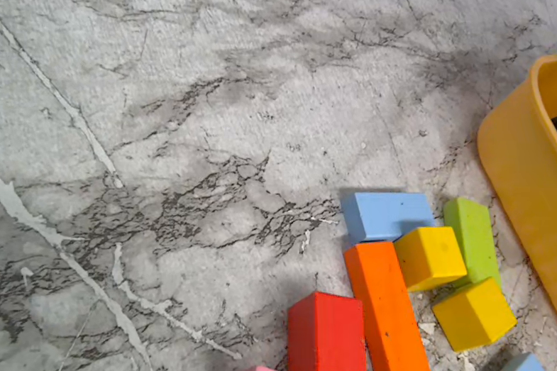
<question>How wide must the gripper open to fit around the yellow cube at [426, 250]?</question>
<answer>Around 35 mm</answer>
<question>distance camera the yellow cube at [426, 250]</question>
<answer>Around 270 mm</answer>
